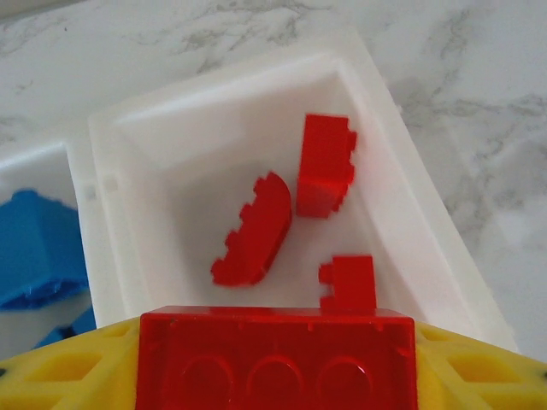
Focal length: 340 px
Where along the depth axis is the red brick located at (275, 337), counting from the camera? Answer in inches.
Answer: 2.8
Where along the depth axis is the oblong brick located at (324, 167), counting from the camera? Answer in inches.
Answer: 5.5
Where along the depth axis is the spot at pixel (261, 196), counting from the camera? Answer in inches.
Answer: 6.9
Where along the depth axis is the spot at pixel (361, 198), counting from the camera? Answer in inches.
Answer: 7.2
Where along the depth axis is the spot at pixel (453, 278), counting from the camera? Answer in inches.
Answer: 4.5
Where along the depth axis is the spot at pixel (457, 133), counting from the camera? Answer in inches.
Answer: 8.2
